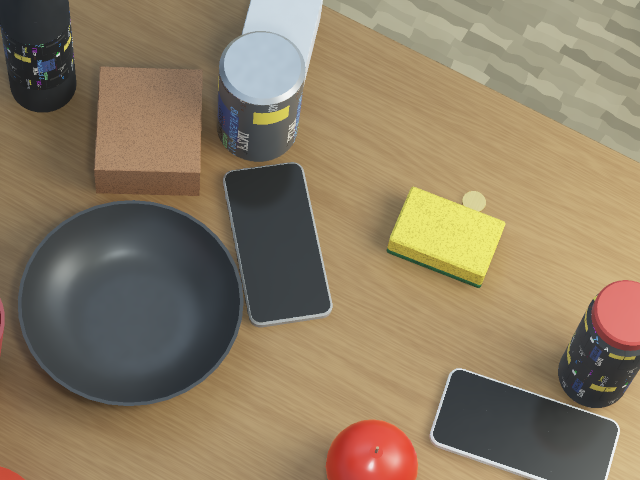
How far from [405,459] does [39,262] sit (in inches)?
13.94

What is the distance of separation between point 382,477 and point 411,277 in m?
0.218

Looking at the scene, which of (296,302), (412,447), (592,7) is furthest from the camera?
(592,7)

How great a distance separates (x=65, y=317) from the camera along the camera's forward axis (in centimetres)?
151.4

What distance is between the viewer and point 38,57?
152.1cm

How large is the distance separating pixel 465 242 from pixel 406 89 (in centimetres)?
17.7

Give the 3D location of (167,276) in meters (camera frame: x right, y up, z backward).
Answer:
(-0.132, -0.032, -1.540)

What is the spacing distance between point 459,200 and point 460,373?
6.72 inches

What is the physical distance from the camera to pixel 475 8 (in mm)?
2623

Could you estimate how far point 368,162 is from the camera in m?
1.609

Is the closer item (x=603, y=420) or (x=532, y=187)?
(x=603, y=420)

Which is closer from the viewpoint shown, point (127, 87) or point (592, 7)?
point (127, 87)

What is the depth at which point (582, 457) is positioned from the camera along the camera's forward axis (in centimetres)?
149.2

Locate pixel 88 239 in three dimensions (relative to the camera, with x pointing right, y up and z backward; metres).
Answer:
(-0.200, 0.000, -1.533)

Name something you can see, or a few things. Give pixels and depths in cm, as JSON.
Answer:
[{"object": "bowl", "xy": [130, 303], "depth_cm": 152.7}, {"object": "jar", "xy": [604, 347], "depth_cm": 141.1}]

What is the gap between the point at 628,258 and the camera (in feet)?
5.203

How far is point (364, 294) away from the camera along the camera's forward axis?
1.551 metres

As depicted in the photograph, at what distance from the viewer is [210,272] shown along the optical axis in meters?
1.528
